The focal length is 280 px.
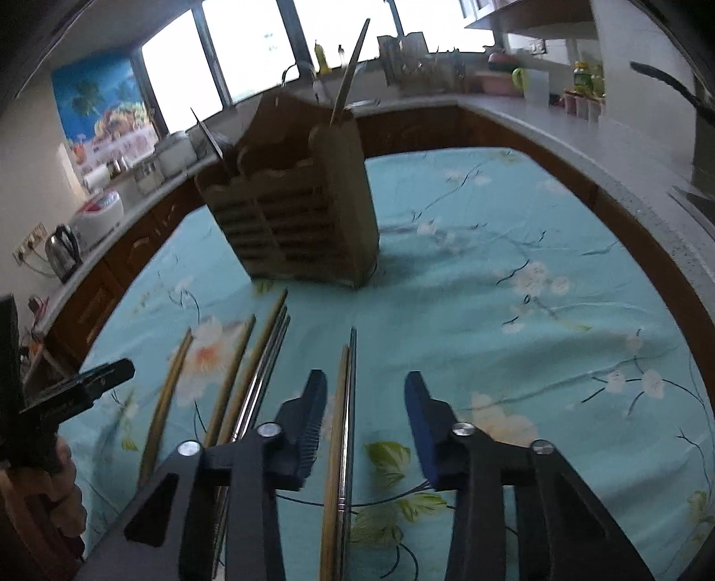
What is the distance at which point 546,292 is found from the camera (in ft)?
0.611

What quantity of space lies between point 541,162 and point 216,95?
2166 mm

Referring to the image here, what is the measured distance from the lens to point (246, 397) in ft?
0.604

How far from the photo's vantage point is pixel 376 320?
8.29 inches

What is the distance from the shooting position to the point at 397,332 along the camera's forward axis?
0.198 m

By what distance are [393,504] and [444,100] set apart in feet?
4.219

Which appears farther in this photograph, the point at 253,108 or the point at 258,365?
the point at 253,108

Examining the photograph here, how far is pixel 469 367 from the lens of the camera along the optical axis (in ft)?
0.539

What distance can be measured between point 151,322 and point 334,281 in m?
0.268

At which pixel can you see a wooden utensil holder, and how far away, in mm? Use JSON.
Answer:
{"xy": [294, 219], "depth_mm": 209}

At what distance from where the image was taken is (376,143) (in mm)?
1063

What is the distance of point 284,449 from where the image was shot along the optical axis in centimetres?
7.3

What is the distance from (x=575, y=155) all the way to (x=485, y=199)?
0.649ft

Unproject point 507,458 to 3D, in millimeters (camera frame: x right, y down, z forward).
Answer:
(43, 45, 65)

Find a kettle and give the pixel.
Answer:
(62, 250)

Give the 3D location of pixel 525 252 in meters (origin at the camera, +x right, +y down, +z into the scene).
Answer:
(0.151, -0.051, 0.223)

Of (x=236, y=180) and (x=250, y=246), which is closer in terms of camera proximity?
(x=236, y=180)

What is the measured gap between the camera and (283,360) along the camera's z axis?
203 mm

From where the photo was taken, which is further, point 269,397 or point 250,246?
point 250,246
